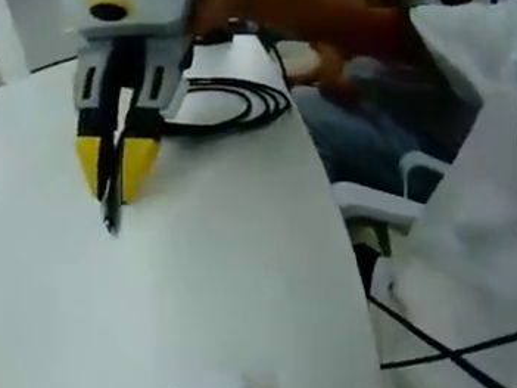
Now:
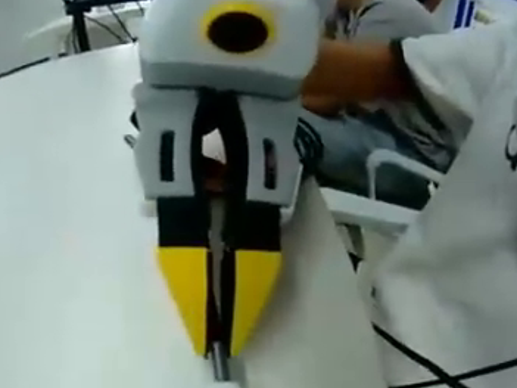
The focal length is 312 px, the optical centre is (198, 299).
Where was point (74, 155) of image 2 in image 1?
hidden
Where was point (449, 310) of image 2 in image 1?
[462, 299]
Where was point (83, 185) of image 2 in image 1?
hidden
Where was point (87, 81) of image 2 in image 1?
hidden
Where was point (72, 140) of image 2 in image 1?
hidden
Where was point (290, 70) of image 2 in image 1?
moved
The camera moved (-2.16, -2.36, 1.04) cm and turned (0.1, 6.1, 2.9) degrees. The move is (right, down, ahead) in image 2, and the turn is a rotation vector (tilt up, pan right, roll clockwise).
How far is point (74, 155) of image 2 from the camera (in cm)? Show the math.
Match in image 1: hidden, so can't triangulate
Depth by eye ≈ 25.6 cm
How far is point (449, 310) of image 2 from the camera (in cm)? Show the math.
Match in image 1: (462, 299)
Lens distortion: too large to triangulate
Depth by eye ≈ 24.3 cm
